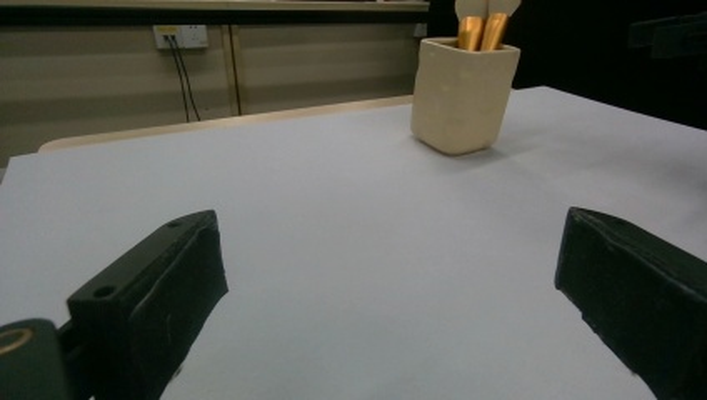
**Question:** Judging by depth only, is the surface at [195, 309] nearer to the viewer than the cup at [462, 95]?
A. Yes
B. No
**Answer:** A

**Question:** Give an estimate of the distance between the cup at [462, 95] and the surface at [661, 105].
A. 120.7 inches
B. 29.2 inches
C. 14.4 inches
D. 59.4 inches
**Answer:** B

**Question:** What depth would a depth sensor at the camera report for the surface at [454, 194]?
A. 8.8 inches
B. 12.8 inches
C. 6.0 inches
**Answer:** B

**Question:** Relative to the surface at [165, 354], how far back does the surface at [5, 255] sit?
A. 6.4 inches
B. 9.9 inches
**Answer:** A

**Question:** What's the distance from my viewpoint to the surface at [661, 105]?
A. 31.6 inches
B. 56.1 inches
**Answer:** A

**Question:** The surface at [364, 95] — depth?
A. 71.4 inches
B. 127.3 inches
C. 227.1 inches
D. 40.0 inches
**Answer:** A

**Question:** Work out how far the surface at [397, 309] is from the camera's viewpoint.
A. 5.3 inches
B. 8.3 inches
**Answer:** B

